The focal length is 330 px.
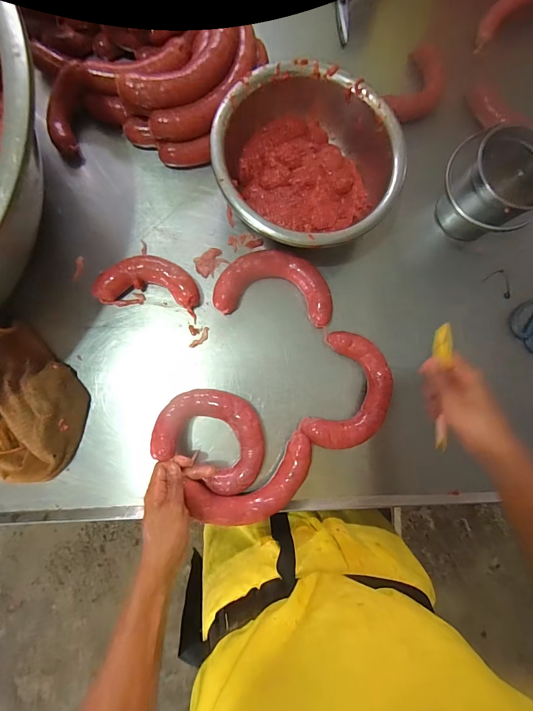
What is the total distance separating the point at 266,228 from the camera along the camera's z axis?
0.478 m

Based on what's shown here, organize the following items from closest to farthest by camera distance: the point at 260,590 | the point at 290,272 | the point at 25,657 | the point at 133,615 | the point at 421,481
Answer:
the point at 133,615 → the point at 260,590 → the point at 290,272 → the point at 421,481 → the point at 25,657

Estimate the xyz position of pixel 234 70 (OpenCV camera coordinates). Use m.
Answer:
(-0.051, -0.461, 0.533)

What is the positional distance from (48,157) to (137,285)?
27.5 centimetres

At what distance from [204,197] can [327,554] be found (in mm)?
594

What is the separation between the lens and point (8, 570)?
46.81 inches

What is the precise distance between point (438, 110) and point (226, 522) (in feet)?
2.613

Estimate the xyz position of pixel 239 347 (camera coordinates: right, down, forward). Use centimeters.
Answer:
(-4.6, -1.3, 55.7)

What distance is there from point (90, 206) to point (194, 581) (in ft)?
2.144

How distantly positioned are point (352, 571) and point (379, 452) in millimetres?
379

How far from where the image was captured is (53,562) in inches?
46.74

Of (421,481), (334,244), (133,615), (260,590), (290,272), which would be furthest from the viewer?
(421,481)

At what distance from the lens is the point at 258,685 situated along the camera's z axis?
0.263m

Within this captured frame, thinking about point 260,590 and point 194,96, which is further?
point 194,96

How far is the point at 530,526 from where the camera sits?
1.137 ft

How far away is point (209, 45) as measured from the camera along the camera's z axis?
508 millimetres

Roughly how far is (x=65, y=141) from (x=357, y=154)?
1.619 ft

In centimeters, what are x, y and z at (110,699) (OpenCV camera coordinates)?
(-14.7, 32.4, 31.0)

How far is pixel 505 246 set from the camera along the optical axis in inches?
24.01

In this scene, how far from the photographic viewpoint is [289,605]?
339 millimetres

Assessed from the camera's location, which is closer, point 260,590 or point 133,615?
point 133,615

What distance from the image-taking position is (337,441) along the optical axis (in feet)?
1.677
